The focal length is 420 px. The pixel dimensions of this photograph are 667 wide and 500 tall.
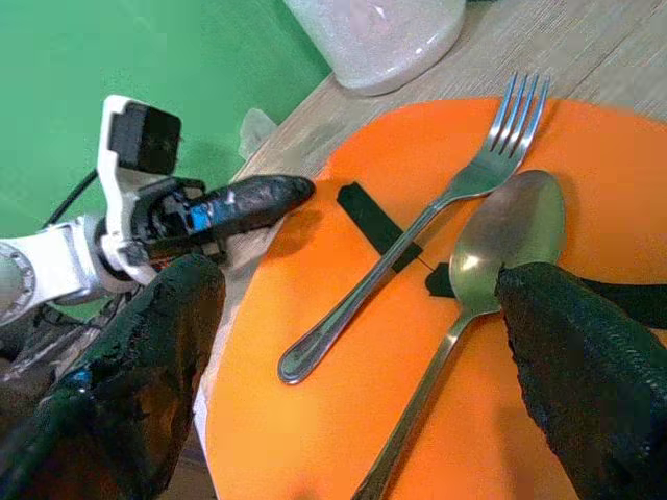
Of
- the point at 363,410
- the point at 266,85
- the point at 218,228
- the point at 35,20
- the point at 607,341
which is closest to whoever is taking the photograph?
the point at 607,341

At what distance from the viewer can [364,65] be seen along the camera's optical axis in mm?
310

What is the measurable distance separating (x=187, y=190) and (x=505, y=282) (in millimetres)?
217

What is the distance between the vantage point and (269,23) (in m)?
0.36

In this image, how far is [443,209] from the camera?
0.22 m

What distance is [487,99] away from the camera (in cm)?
23.2

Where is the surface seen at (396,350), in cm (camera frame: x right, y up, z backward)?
(2.8, -4.7, -18.7)

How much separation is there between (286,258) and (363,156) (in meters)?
0.08

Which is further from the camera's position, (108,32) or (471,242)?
(108,32)

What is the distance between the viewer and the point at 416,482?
149 mm

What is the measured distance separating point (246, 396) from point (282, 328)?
0.133ft

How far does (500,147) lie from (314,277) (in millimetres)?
122

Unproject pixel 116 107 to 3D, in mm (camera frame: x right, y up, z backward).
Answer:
(-130, 82, -252)

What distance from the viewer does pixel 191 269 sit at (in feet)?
0.29

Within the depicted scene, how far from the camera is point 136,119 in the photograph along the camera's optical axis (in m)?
0.25

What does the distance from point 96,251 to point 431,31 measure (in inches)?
10.62

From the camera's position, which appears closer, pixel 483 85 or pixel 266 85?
pixel 483 85

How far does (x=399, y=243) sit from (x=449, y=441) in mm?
96

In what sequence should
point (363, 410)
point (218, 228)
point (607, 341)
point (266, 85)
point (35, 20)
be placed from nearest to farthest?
point (607, 341)
point (363, 410)
point (218, 228)
point (35, 20)
point (266, 85)

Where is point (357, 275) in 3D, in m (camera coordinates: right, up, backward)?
(0.013, -0.016, -0.228)

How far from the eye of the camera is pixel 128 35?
33.8 cm

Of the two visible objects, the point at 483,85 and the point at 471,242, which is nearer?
the point at 471,242

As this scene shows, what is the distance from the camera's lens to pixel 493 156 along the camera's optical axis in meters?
0.21
